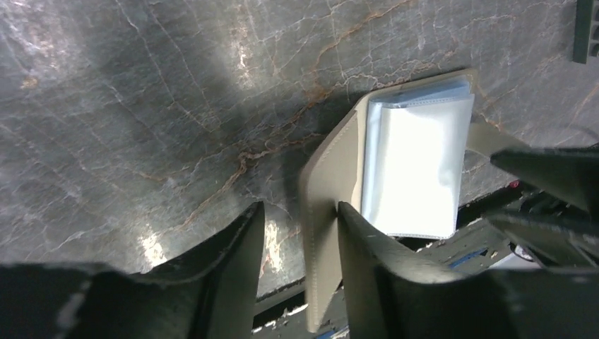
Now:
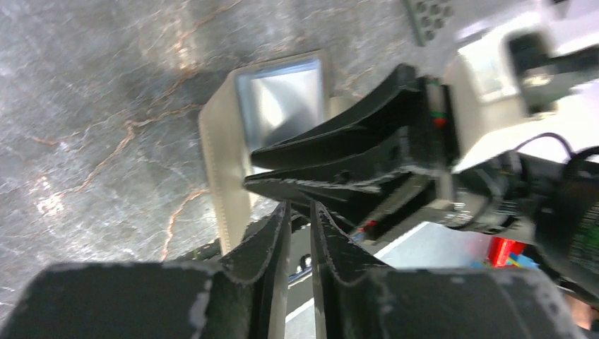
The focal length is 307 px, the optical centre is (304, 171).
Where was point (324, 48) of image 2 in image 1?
[473, 65]
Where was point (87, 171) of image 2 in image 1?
[191, 209]
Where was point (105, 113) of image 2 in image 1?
[220, 144]
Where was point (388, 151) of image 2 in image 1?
moved
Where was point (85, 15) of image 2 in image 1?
[218, 25]
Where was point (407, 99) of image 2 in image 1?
moved
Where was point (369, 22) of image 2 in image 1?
[530, 33]
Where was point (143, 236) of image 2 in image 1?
hidden
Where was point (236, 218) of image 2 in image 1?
hidden
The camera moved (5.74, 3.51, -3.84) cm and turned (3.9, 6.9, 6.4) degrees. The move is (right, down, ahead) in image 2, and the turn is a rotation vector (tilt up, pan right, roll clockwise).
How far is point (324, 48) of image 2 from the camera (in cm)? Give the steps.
Same point in image 1: (473, 65)
Lens distortion: small
Without the rotation = (473, 65) rotated by (-3.9, -6.9, -6.4) degrees = (414, 78)
Disparity in x = 414 − 324 = 90 px
Pixels from centre = 414 − 304 = 110 px
Depth = (focal length × move right − pixels from centre × move ahead) ÷ disparity = (307 × 5.74 − 110 × (-3.84)) ÷ 90 = (1762.18 − (-422.4)) ÷ 90 = 2184.58 ÷ 90 = 24.3 cm
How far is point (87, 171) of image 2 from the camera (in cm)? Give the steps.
Same point in image 1: (191, 209)
Lens distortion: small
Without the rotation = (191, 209) rotated by (-3.9, -6.9, -6.4) degrees = (152, 248)
Disparity in y = 248 − 171 = 77 px
Pixels from centre = 248 − 171 = 77 px
Depth = (focal length × move down − pixels from centre × move ahead) ÷ disparity = (307 × 3.51 − 77 × (-3.84)) ÷ 77 = (1077.57 − (-295.68)) ÷ 77 = 1373.25 ÷ 77 = 17.8 cm
